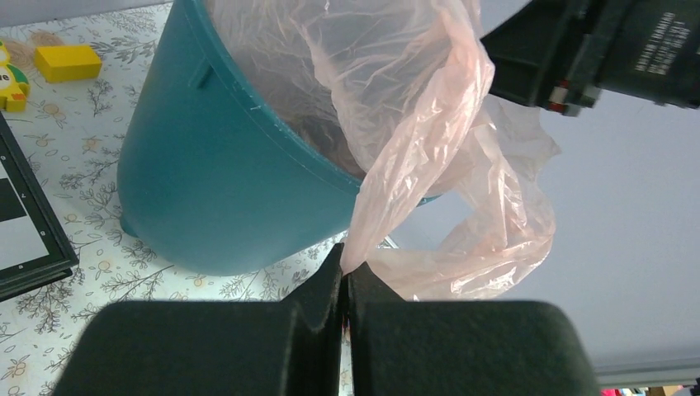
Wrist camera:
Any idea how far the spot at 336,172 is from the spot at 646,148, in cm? About 49.8 cm.
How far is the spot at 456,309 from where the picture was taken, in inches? 1.4 in.
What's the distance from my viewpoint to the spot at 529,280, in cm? That's 66.6 cm.
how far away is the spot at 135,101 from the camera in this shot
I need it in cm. I'd estimate 42.6 cm.
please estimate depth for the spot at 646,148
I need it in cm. Somewhere near 47.1 cm.
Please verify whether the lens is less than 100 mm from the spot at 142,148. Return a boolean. false
